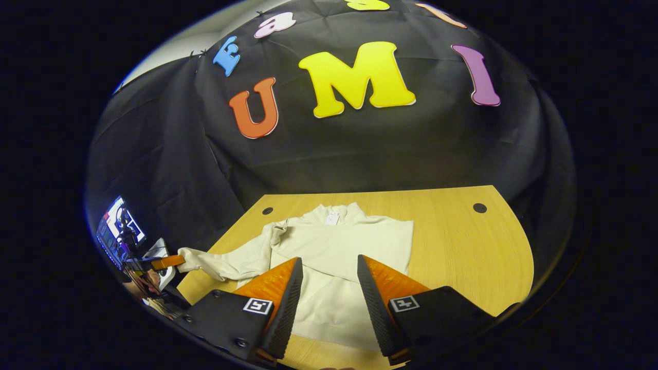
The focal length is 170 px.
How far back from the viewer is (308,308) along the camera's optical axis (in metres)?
0.250

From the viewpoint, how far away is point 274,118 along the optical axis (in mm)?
620

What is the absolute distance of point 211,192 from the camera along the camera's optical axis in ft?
2.803

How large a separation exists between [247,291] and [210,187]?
1.046 meters

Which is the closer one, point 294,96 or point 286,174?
point 294,96

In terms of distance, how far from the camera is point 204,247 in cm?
87.1

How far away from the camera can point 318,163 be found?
672 mm

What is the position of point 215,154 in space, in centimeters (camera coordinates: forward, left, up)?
(84.1, 72.7, 24.7)

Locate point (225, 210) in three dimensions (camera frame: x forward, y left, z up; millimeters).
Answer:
(937, 693, -159)

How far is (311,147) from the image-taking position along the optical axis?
2.101 feet

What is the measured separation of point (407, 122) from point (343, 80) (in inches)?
10.56

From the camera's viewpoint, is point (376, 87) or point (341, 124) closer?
point (376, 87)

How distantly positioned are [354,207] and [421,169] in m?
0.289

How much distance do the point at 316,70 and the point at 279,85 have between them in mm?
175

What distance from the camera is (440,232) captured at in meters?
0.359

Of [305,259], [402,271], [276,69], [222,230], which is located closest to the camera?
[402,271]

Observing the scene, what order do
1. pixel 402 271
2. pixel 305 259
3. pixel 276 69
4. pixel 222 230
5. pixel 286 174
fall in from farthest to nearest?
pixel 222 230
pixel 286 174
pixel 276 69
pixel 305 259
pixel 402 271

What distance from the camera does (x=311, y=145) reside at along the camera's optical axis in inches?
24.99

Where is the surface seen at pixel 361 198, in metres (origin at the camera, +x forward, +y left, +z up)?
(0.630, -0.121, -0.038)

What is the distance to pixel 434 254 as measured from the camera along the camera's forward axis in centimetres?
30.6

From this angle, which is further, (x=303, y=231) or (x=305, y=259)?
(x=303, y=231)

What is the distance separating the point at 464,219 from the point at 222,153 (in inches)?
47.34

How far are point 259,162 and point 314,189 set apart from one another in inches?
12.97
